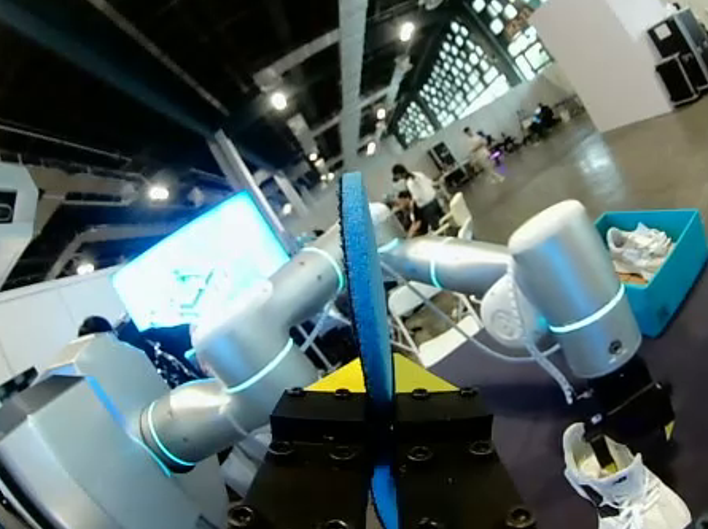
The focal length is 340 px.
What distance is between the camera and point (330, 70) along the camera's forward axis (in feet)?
20.83

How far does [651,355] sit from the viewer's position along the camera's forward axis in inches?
18.30

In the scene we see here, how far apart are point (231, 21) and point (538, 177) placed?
5735mm

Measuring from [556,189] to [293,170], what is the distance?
555.2 cm

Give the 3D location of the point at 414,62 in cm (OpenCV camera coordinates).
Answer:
(141.1, -493.1, 704.2)

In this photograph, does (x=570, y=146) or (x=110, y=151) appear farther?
(x=570, y=146)

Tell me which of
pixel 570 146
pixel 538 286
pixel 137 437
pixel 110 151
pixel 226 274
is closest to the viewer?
pixel 538 286

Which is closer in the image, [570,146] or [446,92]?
[570,146]

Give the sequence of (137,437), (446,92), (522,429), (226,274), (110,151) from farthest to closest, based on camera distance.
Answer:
(446,92) > (110,151) > (226,274) > (522,429) > (137,437)

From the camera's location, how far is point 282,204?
7241 mm

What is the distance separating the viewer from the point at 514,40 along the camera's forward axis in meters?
5.35

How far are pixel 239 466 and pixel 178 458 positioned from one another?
118.9 cm

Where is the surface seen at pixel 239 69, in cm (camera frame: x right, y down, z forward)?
(-218.1, -348.8, 511.1)

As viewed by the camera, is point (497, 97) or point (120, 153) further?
point (497, 97)

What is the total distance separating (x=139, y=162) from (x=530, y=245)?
6.61 meters

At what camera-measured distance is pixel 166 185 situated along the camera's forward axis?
5738 mm

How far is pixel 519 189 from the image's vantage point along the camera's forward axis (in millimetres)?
5064

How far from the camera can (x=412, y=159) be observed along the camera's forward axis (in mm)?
7194

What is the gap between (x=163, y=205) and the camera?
235.10 inches

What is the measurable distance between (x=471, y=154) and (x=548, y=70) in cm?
262.9

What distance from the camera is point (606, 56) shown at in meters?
3.37

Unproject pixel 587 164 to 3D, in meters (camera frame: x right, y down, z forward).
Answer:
(3.422, -1.416, 3.889)

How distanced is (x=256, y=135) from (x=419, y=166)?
12.304 ft
